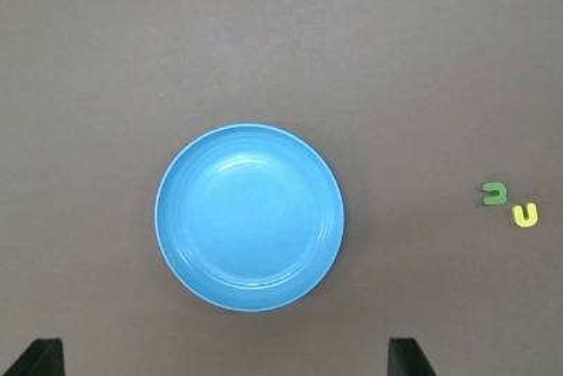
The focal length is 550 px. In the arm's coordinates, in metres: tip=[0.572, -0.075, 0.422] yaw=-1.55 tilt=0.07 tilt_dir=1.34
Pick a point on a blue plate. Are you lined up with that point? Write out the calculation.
Blue plate: at (250, 203)
Going straight down, the gripper lands at: (279, 172)
Error right in the image ≈ -0.032 m
Error up in the image ≈ -0.033 m
Image right, in the arm's axes = (cos(yaw), sin(yaw)) = (cos(-1.55), sin(-1.55)) = (0.021, -1.000)
Image up, in the arm's axes = (-sin(yaw), cos(yaw)) = (1.000, 0.021)
Move = error right × image right + error up × image up = -0.032 × (0.021, -1.000) + (-0.033) × (1.000, 0.021) = (-0.034, 0.031) m
Target = tip + move = (0.572, -0.075) + (-0.034, 0.031) = (0.538, -0.044) m
Length of the move = √((-0.034)² + 0.031²) = 0.046 m
Lined up (within 0.02 m)? 0.046 ≥ 0.02, so no
